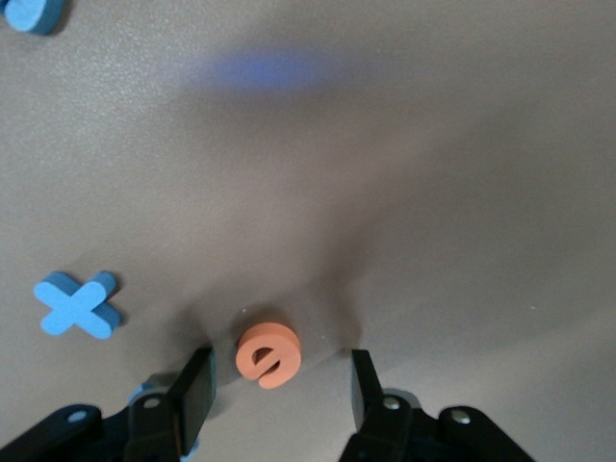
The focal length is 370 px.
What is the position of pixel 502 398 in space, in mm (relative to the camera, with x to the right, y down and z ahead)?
(91, 79, 175)

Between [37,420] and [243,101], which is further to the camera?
[37,420]

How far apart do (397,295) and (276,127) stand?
80mm

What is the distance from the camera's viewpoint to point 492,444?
0.094 meters

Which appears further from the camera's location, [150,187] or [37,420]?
[37,420]

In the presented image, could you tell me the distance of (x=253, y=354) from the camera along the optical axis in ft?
0.489

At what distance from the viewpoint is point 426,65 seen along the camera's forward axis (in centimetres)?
11.8

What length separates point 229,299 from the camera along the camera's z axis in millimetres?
145

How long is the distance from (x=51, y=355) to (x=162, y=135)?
0.104 metres

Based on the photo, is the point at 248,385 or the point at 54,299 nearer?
the point at 54,299

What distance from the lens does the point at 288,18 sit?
11.1 centimetres

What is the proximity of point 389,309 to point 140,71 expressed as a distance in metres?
0.123

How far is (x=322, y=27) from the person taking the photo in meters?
0.112

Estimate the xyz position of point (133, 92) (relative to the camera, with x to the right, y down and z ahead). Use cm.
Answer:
(-5.5, -4.4, 11.5)

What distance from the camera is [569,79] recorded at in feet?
0.402

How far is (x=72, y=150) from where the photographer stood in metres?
0.121

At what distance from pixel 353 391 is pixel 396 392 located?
24 millimetres

